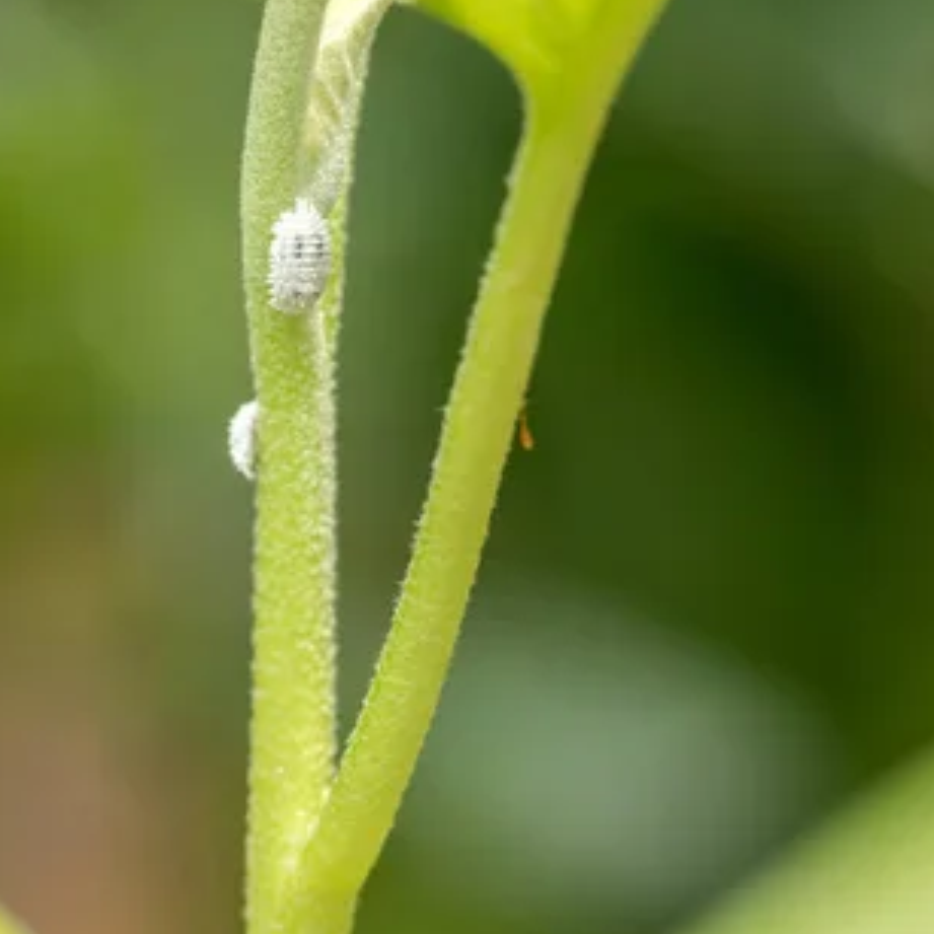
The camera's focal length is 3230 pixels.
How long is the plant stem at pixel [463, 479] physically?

2.8cm

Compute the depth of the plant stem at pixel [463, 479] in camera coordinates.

10.0cm

